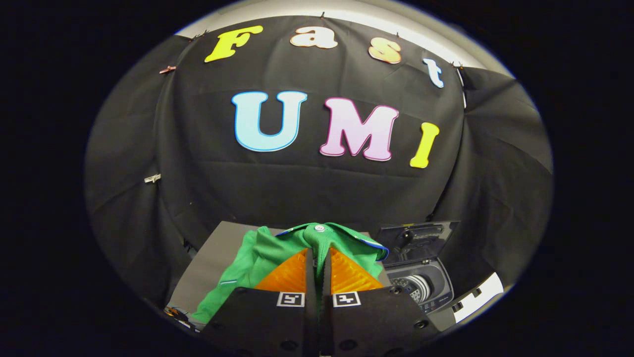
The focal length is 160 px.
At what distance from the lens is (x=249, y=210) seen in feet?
2.785

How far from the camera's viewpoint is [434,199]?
97.8 cm

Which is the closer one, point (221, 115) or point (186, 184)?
point (221, 115)

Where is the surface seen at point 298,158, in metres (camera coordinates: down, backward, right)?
(-0.143, -0.760, -0.105)

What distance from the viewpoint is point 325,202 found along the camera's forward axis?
876 mm

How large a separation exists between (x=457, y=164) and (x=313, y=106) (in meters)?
1.051

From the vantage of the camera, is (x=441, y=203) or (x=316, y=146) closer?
(x=316, y=146)

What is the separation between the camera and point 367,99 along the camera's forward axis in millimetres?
667

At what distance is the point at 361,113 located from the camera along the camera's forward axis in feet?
2.280

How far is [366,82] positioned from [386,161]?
49.7cm

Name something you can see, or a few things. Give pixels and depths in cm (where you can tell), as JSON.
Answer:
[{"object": "green collared cotton shirt", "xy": [257, 258]}, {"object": "small grey toy washing machine", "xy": [421, 282], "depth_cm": 49.4}, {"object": "grey table", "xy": [213, 258]}]

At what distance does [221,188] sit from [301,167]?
46.8 centimetres

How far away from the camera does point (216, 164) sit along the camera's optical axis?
71.3cm

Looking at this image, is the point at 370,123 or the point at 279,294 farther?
the point at 370,123

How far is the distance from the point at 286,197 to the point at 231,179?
0.316m

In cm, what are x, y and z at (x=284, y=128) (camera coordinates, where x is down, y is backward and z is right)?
(-29.6, -68.4, -16.7)

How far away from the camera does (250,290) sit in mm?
63

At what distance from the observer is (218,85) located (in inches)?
20.50
